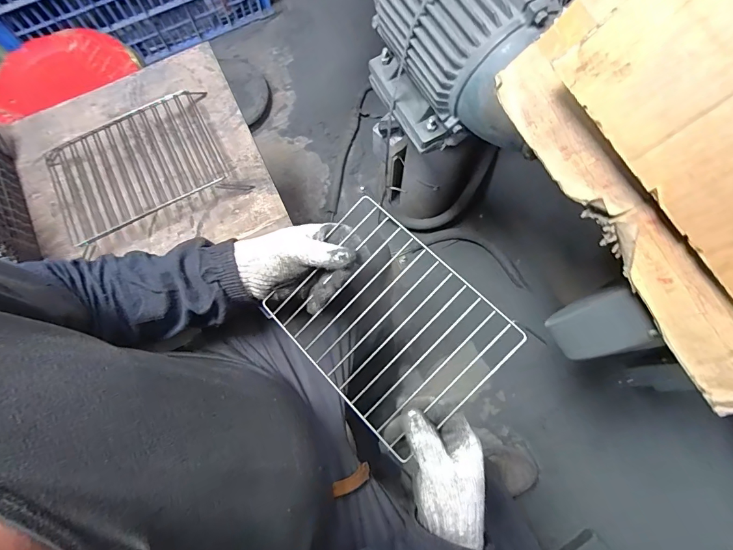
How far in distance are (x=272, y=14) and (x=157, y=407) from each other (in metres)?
1.502

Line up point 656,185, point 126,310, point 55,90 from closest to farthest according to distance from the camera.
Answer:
1. point 656,185
2. point 126,310
3. point 55,90

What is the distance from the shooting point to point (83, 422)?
0.242 meters

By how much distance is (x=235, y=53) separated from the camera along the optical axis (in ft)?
4.331

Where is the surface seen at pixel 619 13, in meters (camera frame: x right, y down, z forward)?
(0.192, -0.199, 0.294)

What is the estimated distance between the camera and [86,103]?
68.4 centimetres

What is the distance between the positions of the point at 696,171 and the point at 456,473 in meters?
0.321

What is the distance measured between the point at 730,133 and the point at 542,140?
142 millimetres

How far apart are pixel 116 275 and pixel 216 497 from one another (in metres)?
0.277

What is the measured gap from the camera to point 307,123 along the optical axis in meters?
1.235

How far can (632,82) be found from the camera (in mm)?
296

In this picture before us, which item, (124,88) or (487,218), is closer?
(124,88)

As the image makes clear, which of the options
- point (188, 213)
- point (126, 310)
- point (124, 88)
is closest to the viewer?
point (126, 310)

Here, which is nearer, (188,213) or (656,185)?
(656,185)

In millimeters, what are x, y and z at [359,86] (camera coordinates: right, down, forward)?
(-21, -605, 1230)

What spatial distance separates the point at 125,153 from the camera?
25.38 inches

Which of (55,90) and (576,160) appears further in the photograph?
(55,90)

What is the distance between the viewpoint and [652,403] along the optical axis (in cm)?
101.1

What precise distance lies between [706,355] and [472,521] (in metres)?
0.250

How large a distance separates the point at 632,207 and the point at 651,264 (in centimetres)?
5.2

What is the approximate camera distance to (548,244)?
1.032 m

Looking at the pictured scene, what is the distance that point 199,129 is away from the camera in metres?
0.658

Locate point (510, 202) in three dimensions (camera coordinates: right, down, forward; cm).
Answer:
(39.4, -20.0, 105.6)
